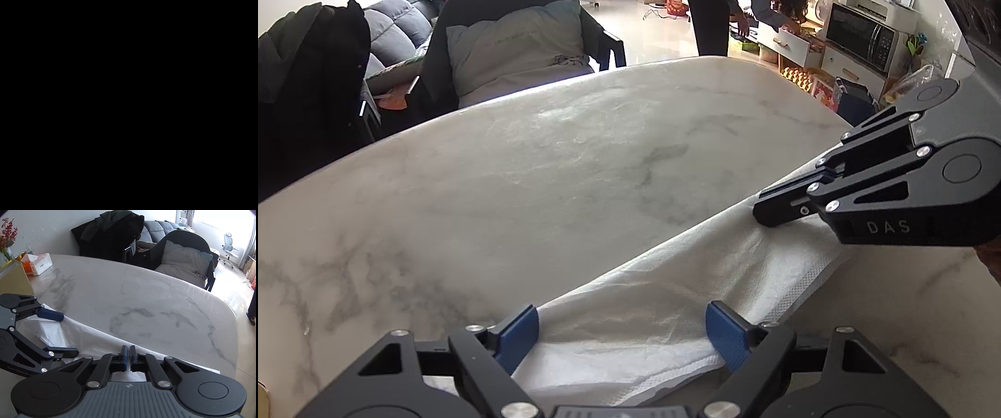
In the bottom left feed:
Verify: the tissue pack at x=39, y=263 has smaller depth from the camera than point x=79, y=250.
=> Yes.
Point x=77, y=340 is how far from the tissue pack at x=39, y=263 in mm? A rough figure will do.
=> 427
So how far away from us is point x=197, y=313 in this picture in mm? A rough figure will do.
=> 221
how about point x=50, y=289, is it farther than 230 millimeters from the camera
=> Yes.
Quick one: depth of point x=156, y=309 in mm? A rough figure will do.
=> 231
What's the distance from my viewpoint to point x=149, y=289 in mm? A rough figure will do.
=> 275
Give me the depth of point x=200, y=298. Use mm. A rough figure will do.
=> 254
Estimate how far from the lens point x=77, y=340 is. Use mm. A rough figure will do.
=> 182
